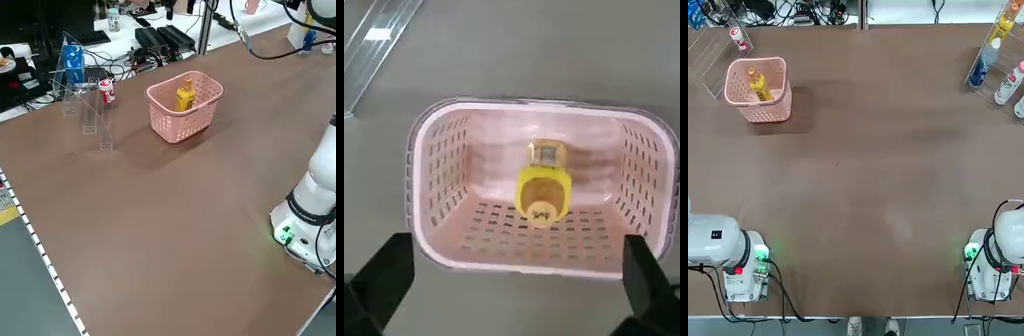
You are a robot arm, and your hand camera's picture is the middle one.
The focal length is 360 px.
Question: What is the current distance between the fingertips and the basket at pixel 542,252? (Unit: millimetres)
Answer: 310 millimetres, roughly.

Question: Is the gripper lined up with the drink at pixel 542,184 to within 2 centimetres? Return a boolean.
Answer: False

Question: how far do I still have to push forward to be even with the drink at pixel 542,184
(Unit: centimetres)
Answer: Approx. 21.8 centimetres.

